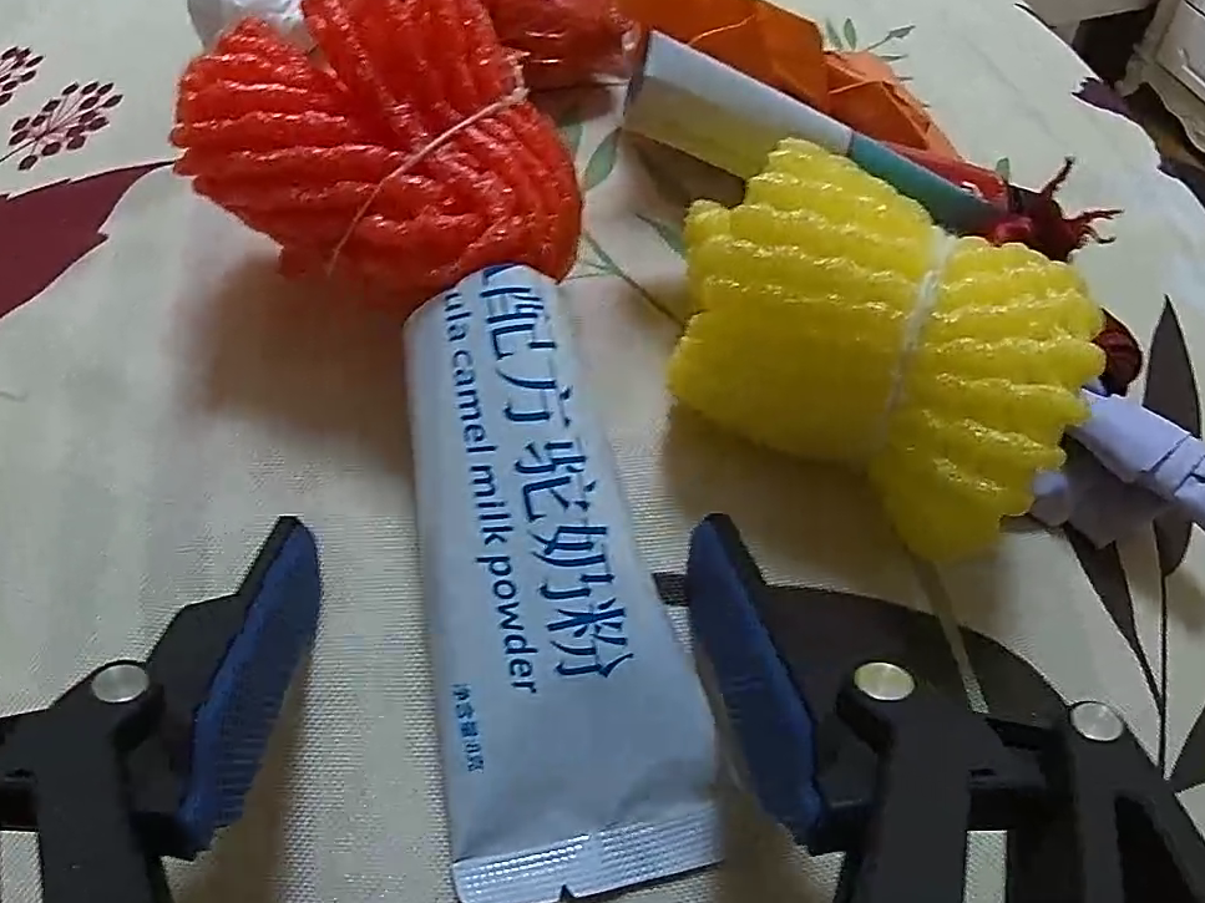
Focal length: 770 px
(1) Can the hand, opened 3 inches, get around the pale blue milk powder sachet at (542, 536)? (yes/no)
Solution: yes
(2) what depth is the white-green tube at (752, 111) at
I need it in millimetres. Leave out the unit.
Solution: 135
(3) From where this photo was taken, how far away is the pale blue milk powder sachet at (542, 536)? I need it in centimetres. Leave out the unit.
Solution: 10.0
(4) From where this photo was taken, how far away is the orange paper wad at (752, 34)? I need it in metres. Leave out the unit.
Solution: 0.150
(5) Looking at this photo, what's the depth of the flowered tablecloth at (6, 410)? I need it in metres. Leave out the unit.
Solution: 0.138
